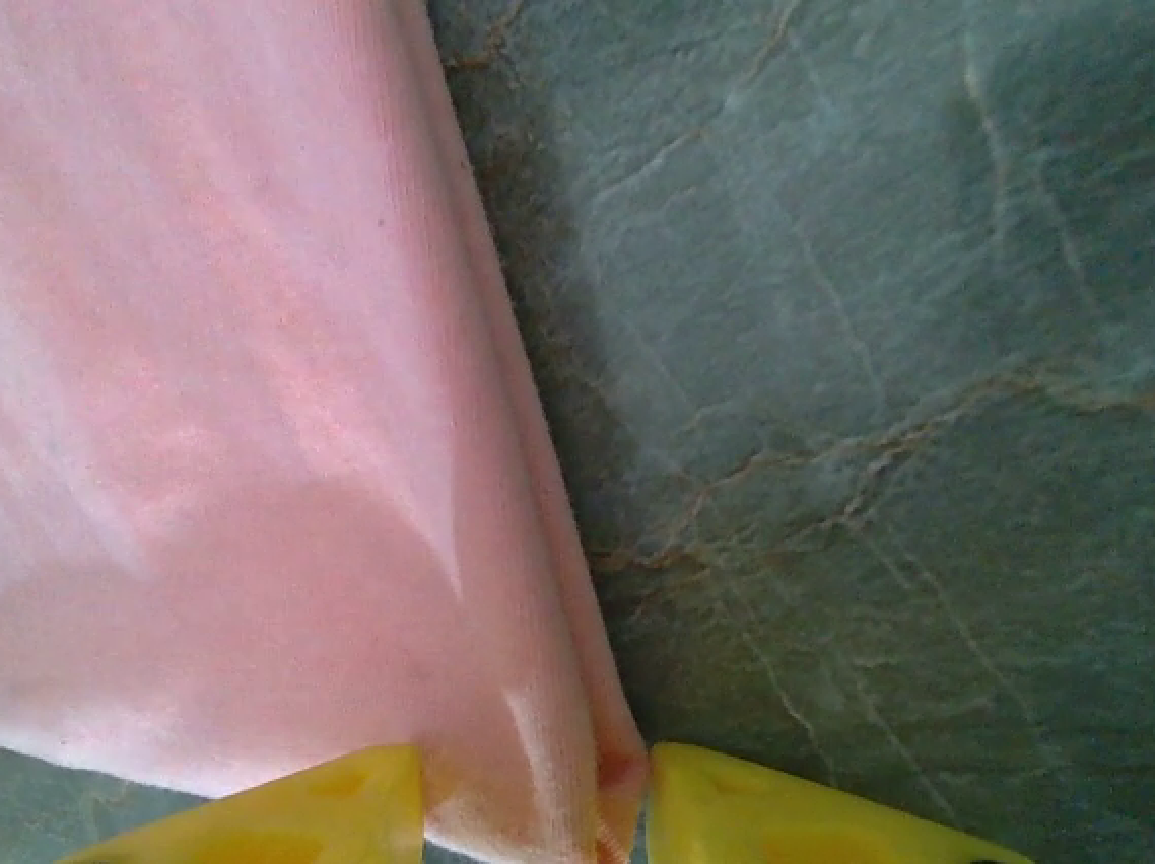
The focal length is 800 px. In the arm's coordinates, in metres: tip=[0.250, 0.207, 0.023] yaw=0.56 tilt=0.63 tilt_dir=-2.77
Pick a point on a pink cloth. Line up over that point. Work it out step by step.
Pink cloth: at (224, 522)
Spot straight below the gripper: (535, 778)
Offset right in the image ≈ -0.055 m
Offset up in the image ≈ 0.020 m
Image right, in the arm's axes = (cos(yaw), sin(yaw)) = (cos(0.56), sin(0.56)) = (0.847, 0.531)
Image up, in the arm's axes = (-sin(yaw), cos(yaw)) = (-0.531, 0.847)
Move = offset right * image right + offset up * image up = -0.055 * (0.847, 0.531) + 0.020 * (-0.531, 0.847) = (-0.057, -0.012) m
Target = tip + move = (0.250, 0.207) + (-0.057, -0.012) = (0.193, 0.195) m
Distance to move = sqrt((-0.057)^2 + (-0.012)^2) = 0.058 m
Lined up to begin with (within 0.02 m)? 0.058 >= 0.02, so no
